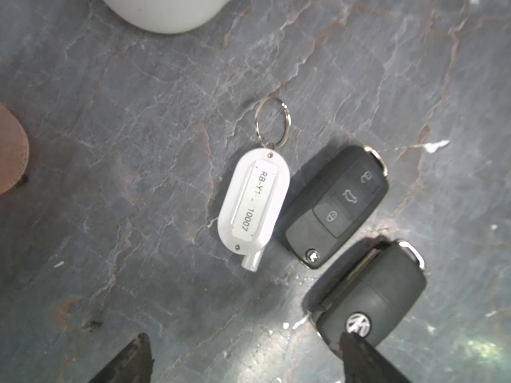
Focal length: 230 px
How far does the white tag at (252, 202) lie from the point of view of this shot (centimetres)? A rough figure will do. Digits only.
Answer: 12
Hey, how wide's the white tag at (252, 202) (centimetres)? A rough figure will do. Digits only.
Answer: 3
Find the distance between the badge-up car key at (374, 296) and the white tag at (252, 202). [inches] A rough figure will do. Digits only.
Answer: 3
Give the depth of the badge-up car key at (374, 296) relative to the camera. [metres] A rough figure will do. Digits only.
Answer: 0.12
